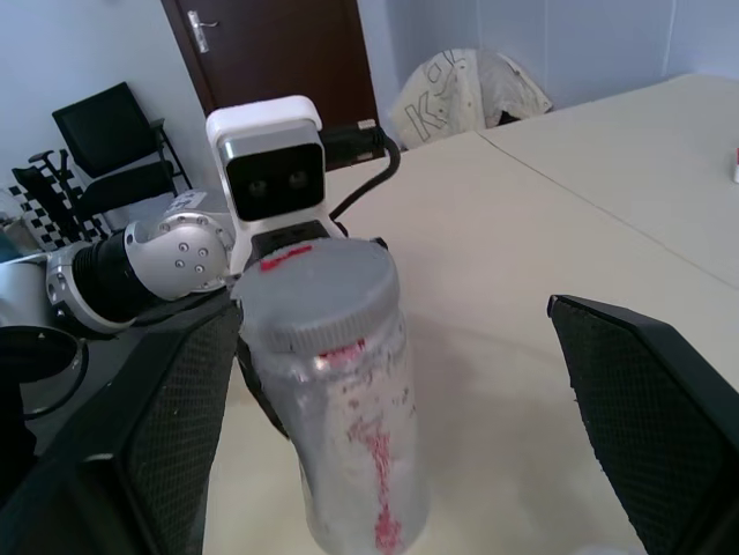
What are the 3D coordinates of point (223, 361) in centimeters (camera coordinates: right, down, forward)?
(-2.8, 1.7, 9.0)

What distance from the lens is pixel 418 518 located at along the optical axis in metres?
0.17

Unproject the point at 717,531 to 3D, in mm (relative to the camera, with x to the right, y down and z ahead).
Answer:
(47, 34, 60)

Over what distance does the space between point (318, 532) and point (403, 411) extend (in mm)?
58

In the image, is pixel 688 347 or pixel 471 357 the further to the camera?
pixel 471 357

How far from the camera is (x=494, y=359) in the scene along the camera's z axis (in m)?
0.33

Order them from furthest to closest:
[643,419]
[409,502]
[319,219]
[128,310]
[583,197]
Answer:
[583,197] > [128,310] > [319,219] > [409,502] > [643,419]

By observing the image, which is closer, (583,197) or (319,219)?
(319,219)

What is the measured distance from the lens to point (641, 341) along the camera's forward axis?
0.236 feet

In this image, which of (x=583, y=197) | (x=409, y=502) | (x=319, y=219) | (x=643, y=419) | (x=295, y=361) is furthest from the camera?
(x=583, y=197)

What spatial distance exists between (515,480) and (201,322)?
226mm

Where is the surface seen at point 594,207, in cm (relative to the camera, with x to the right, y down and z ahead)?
(24.0, -6.9, 47.2)

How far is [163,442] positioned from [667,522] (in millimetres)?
73

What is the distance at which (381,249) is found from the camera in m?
0.14

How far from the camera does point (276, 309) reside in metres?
0.12

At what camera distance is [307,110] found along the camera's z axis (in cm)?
18.7

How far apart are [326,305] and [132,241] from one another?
20.4 cm

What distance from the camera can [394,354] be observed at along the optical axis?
0.13 m

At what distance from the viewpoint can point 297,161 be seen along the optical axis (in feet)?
0.62

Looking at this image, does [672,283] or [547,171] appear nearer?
[672,283]

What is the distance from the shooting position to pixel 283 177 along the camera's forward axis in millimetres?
192

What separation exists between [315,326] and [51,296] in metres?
0.26

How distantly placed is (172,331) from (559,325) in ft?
0.26
